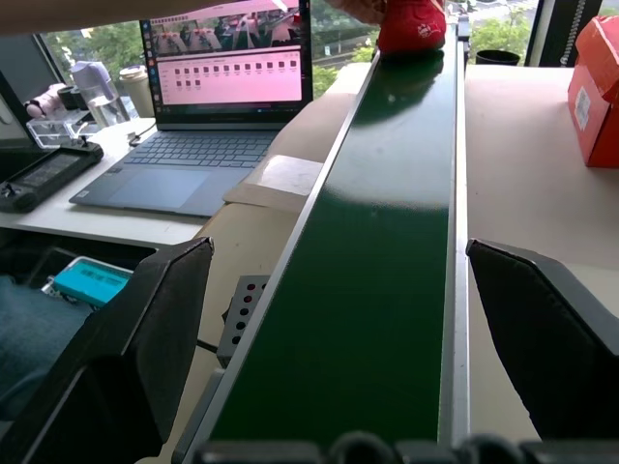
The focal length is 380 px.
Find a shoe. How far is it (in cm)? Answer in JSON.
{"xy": [413, 26], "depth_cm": 37.6}
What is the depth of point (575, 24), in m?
0.65
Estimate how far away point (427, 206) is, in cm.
21.3
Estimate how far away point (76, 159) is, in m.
0.68
